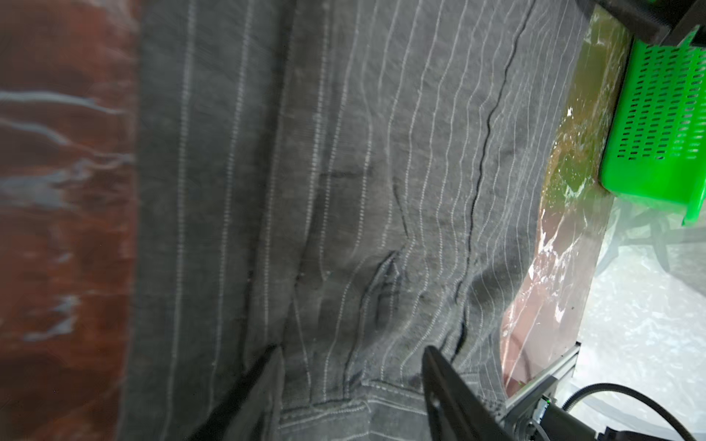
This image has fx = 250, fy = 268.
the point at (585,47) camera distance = 0.247 m
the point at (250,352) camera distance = 0.087 m
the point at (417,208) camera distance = 0.118 m
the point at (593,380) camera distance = 0.538 m
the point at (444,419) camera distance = 0.076 m
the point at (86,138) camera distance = 0.059 m
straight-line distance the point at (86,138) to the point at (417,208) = 0.112 m
